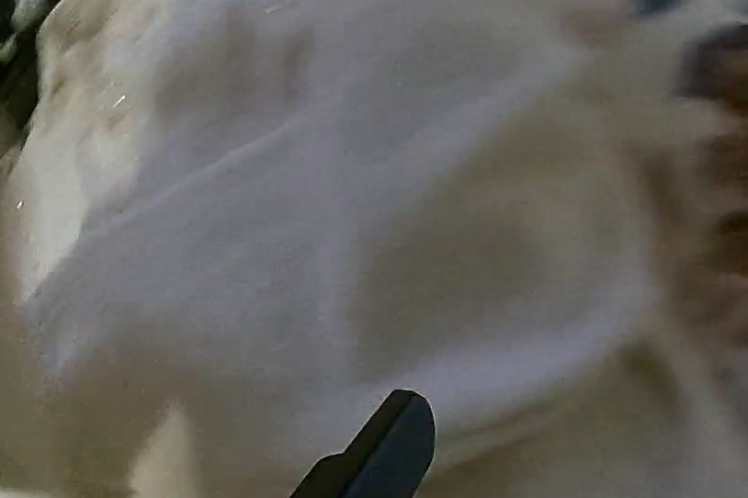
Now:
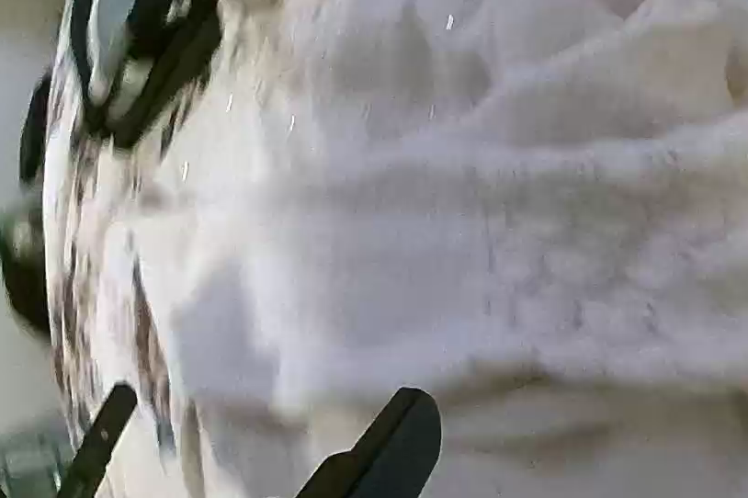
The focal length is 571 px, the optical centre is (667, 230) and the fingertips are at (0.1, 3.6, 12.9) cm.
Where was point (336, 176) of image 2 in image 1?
[162, 201]
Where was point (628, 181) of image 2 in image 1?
[482, 144]
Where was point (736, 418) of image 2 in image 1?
[665, 403]
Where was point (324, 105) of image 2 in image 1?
[145, 129]
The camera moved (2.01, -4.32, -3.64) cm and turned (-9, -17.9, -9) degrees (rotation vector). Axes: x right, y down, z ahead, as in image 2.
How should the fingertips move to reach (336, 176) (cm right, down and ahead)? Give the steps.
Match in image 1: (162, 201)
Lens distortion: too large to triangulate
Estimated depth ≈ 26.8 cm
Right of the camera ≈ -17.8 cm
Down from the camera ≈ -2.9 cm
From the fingertips = (right, down, depth) - fingertips = (-17.8, -2.9, 26.8) - (0.1, 3.6, 12.9) = (-17.9, -6.5, 13.9) cm
Between the fingers? no
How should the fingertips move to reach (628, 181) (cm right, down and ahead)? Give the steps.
Match in image 1: (482, 144)
Lens distortion: small
Without the rotation = (482, 144) rotated by (9, 17.9, 9) degrees = (685, 41)
Shift in y = 41 - 181 = -140 px
Pixels from centre = 41 - 230 = -189 px
Depth = (focal length · move down - pixels from centre · move ahead) / shift = (571 · (-4.32) - (-189) · (-3.64)) / (-140) = (-2466.72 - 687.96) / (-140) = -3154.68 / (-140) = 22.5 cm
Right of the camera = (x - centre x) · depth / focal length = (628 - 667) · 22.5 / 571 = -1.5 cm
Down from the camera = (y - centre y) · depth / focal length = (181 - 230) · 22.5 / 571 = -1.9 cm
From the fingertips = (right, down, depth) - fingertips = (-1.5, -1.9, 22.5) - (0.1, 3.6, 12.9) = (-1.6, -5.5, 9.6) cm
Between the fingers? no
